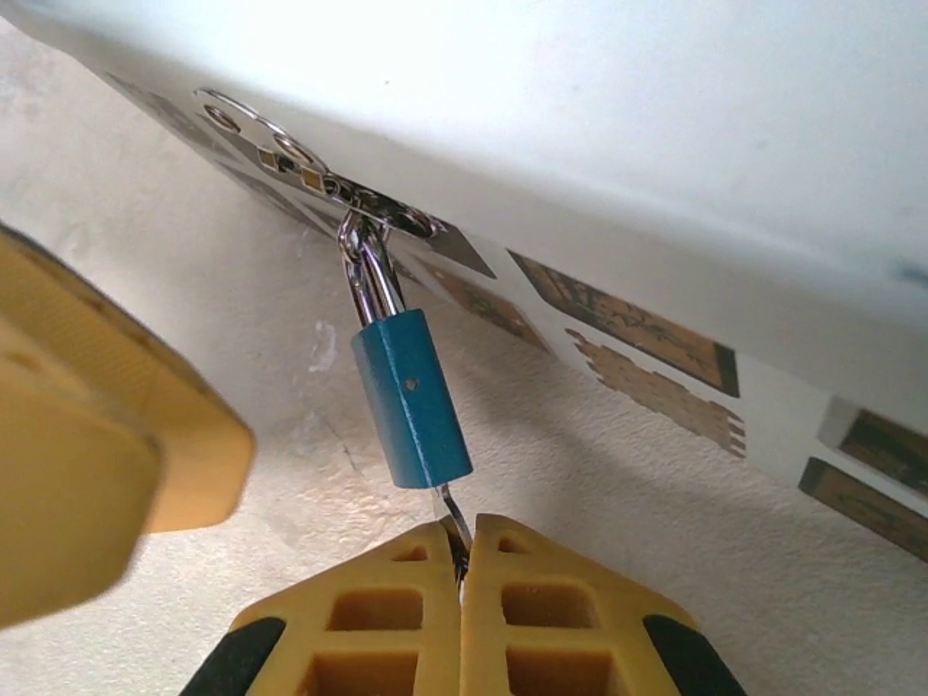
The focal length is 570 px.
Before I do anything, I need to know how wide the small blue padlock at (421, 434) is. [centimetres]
1.3cm.
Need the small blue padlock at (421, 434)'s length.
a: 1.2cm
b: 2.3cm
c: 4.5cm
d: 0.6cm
c
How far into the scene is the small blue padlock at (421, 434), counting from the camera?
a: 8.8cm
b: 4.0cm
a
